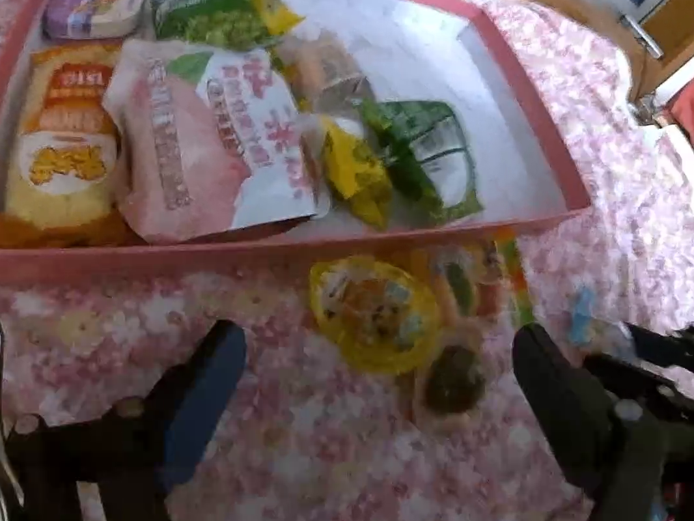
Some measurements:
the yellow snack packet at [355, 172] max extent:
4.1 cm
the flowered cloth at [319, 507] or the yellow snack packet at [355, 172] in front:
the flowered cloth
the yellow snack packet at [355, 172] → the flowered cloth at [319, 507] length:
11.5 cm
